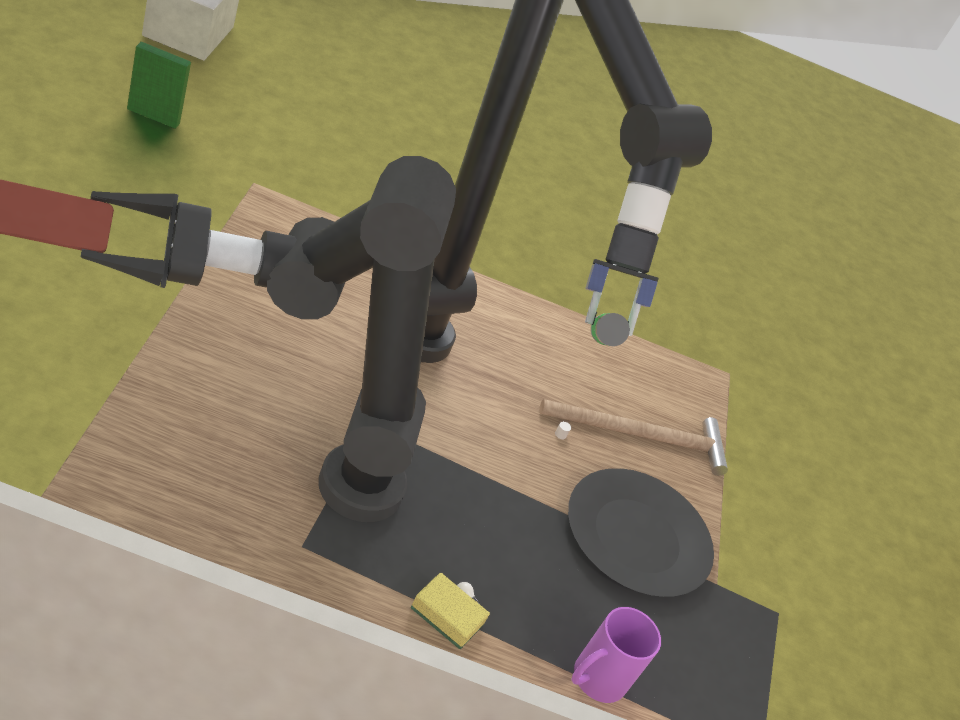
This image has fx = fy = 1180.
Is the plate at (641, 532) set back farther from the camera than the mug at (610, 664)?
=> yes
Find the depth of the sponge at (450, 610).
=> 158 centimeters
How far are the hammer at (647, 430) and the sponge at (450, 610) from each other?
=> 55 centimeters
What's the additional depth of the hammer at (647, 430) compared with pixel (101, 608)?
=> 91 centimeters
